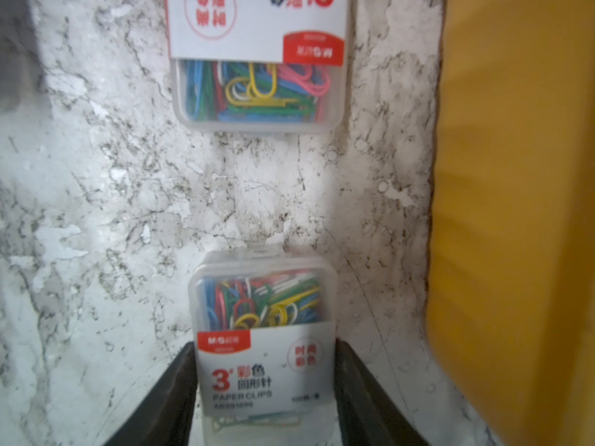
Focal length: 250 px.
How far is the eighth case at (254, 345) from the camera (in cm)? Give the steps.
Actual size: about 4.9 cm
Edge pixels: (194, 345), (334, 345)
Size in pixels = 334 - 194 = 140 px
Depth = focal length * actual size / size in pixels = 250 * 4.9 / 140 = 8.8 cm
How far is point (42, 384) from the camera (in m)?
0.108
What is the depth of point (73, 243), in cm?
9.9
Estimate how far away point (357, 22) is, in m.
0.095
